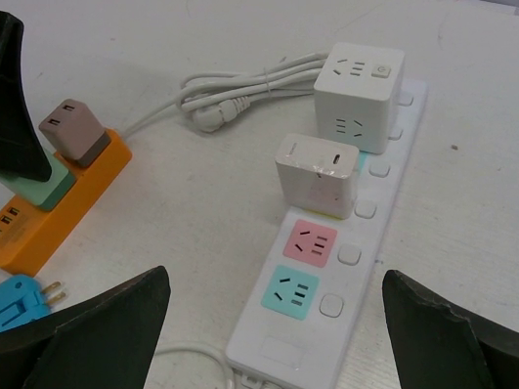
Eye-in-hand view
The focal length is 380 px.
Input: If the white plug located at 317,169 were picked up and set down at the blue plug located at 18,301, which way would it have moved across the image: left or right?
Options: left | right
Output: left
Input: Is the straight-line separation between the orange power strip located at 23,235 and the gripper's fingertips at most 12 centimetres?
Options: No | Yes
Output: No
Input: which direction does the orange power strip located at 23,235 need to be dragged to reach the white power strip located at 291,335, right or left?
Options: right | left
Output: right
